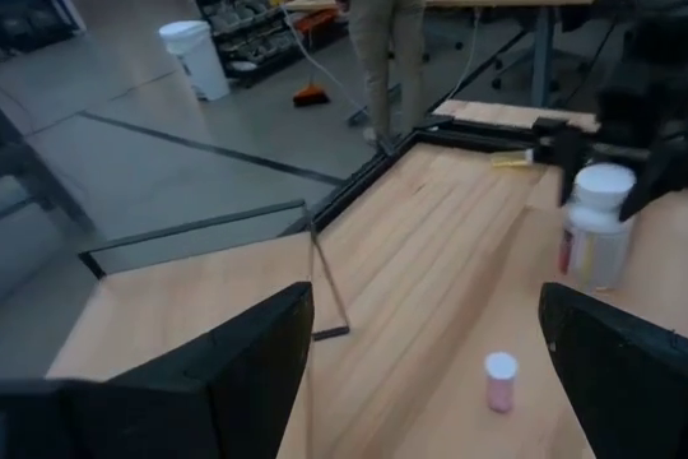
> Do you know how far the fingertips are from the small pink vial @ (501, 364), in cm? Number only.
26.0
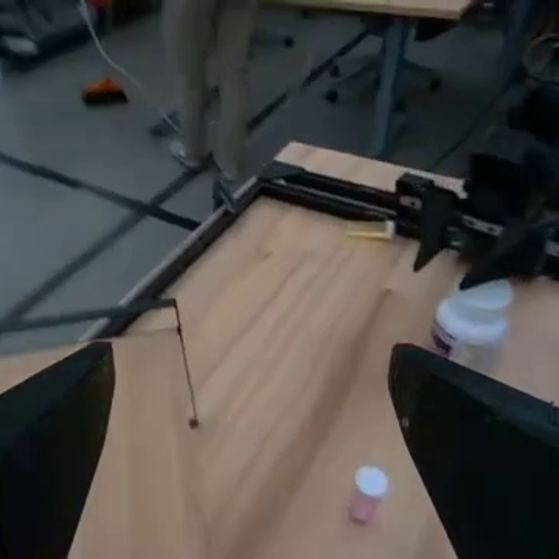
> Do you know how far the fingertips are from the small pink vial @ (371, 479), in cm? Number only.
35.1
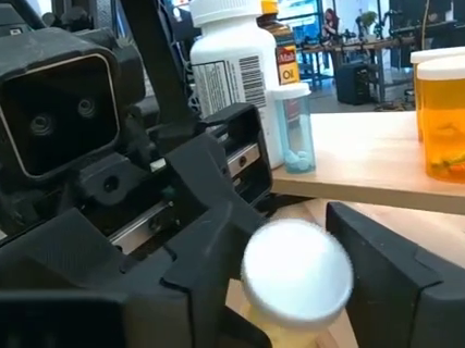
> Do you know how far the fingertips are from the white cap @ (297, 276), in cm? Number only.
2.7
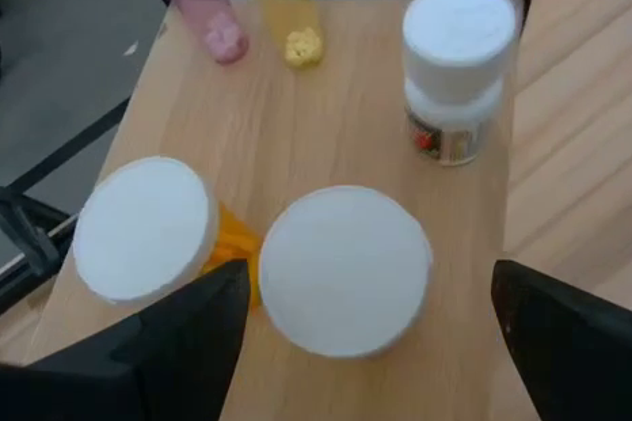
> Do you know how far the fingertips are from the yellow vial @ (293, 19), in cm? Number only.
14.1
